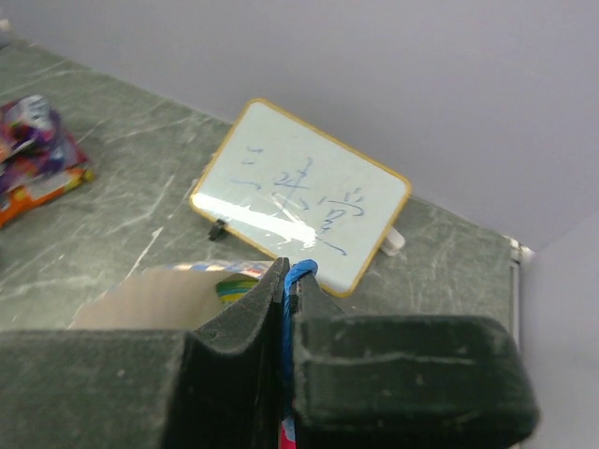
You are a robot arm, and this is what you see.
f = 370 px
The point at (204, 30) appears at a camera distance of 61.6 centimetres.
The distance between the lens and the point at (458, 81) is 53.6 centimetres.
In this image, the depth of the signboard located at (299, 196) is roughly 58.0 centimetres.
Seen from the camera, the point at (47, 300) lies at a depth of 50.0 centimetres.
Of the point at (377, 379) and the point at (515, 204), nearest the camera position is the point at (377, 379).
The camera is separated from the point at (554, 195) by 62.0 centimetres.
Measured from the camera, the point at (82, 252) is 54.7 centimetres away.
